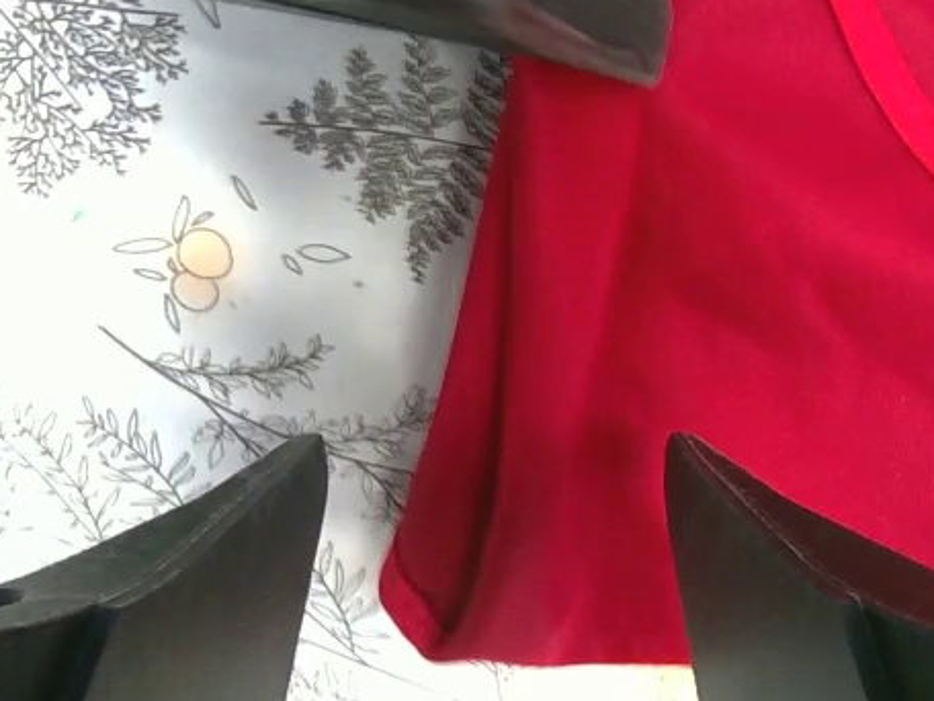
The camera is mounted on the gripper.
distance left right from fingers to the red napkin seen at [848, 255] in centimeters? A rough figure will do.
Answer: 7 right
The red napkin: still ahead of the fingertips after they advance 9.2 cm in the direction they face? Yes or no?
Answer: No
